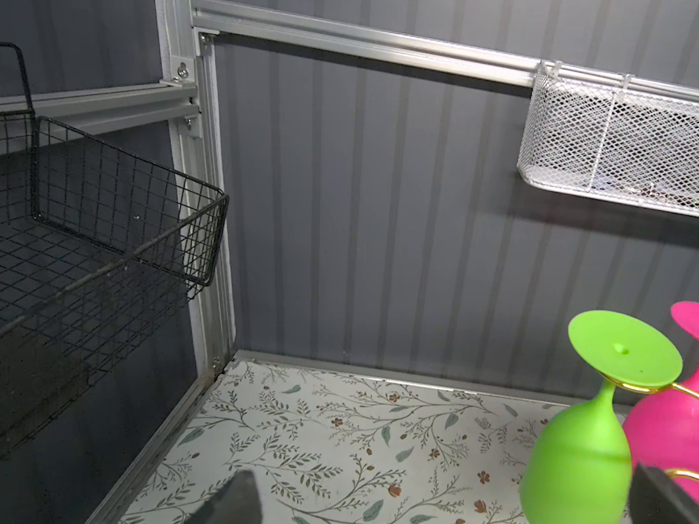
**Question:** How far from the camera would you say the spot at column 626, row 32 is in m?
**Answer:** Maybe 0.432m.

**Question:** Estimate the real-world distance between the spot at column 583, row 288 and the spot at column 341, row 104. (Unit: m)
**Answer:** Roughly 0.434m in a straight line.

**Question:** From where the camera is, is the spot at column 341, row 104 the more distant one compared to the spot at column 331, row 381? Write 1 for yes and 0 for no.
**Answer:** 0

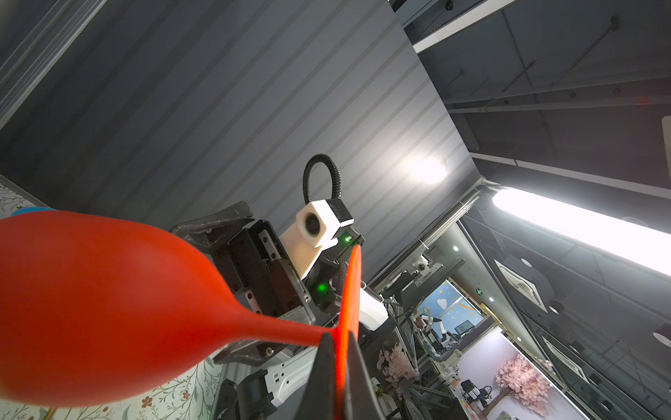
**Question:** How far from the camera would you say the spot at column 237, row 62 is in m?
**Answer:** Maybe 0.581m.

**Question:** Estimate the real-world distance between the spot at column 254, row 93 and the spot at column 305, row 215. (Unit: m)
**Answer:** Roughly 0.516m in a straight line.

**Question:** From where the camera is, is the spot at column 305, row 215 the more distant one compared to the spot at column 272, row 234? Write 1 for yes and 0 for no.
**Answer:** 0

